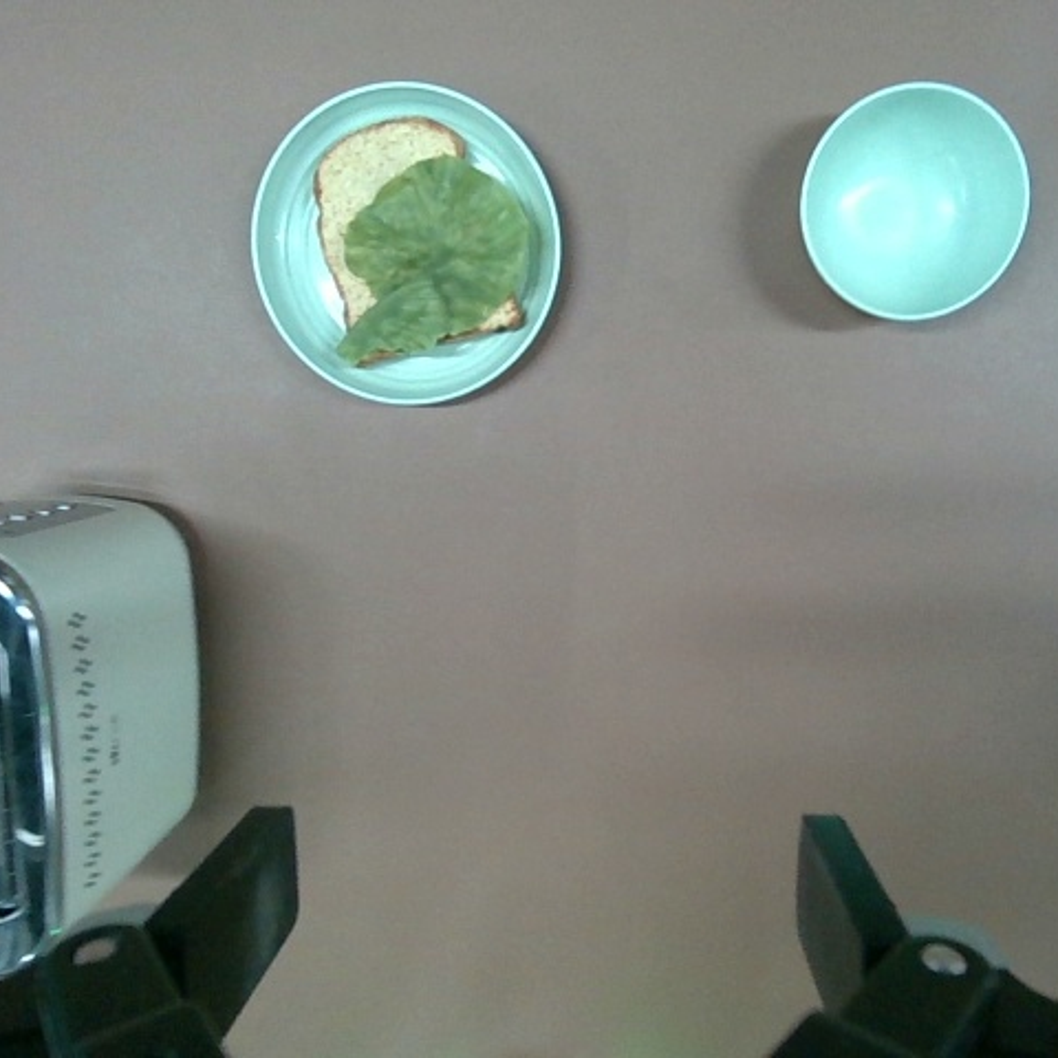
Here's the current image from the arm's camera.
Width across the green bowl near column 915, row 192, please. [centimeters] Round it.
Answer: around 13 centimeters
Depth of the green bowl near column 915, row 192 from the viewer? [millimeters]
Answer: around 543 millimeters
